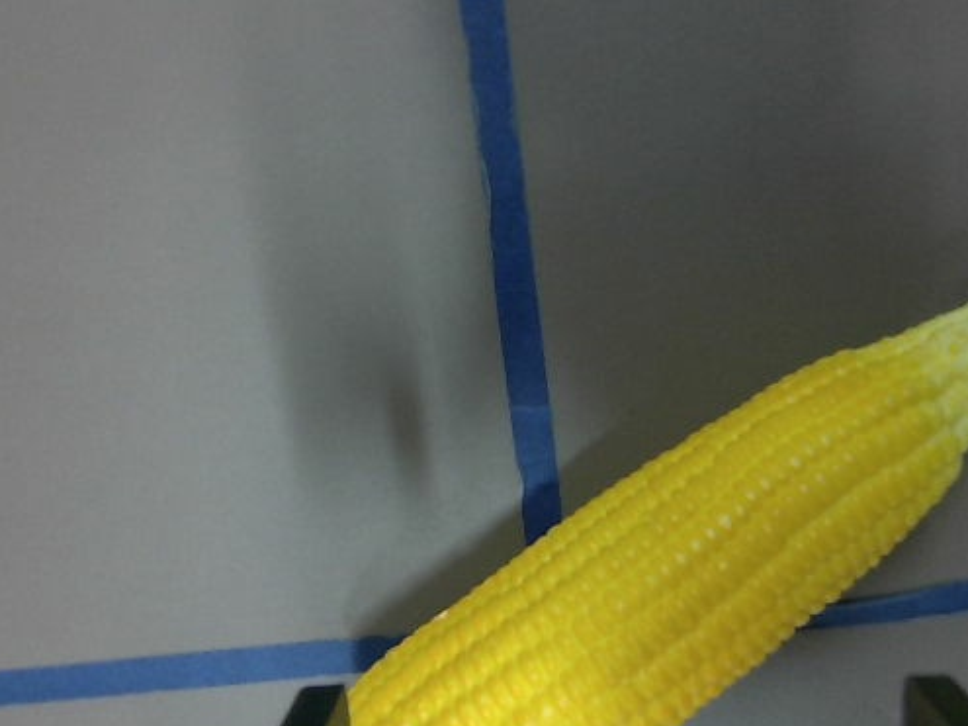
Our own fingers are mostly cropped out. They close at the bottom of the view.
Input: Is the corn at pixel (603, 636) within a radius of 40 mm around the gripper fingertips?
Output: yes
